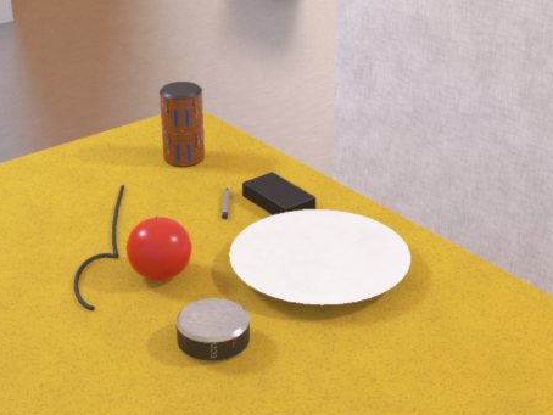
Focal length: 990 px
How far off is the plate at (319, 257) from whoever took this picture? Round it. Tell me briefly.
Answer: 4 feet.
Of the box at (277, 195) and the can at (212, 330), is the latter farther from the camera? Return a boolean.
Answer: False
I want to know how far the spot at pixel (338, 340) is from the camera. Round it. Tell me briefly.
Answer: It's about 4 feet away.
